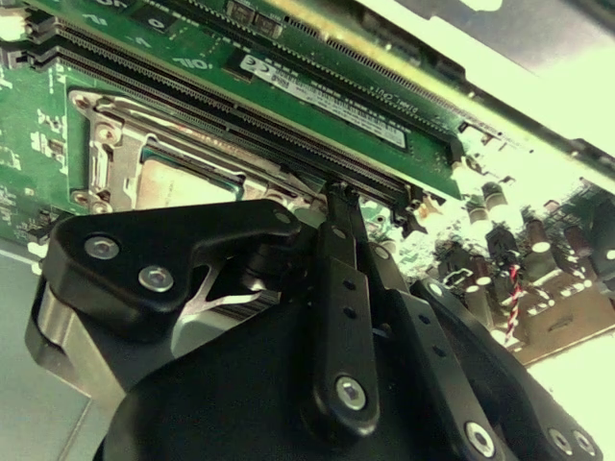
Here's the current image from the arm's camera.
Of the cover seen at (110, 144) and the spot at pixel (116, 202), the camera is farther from the spot at pixel (116, 202).
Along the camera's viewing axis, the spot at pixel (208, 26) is 111 millimeters out.
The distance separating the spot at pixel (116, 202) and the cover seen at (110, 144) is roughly 32 millimeters.
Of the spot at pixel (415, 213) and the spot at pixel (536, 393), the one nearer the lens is the spot at pixel (536, 393).
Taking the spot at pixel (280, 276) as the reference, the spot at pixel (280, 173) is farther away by 40 millimeters.
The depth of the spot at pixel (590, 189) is 142 millimeters.
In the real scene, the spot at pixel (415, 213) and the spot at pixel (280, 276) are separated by 64 millimeters, point to point.
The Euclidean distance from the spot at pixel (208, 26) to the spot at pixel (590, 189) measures 146 millimeters.
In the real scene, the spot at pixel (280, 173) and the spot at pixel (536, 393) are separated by 108 millimeters, point to point.
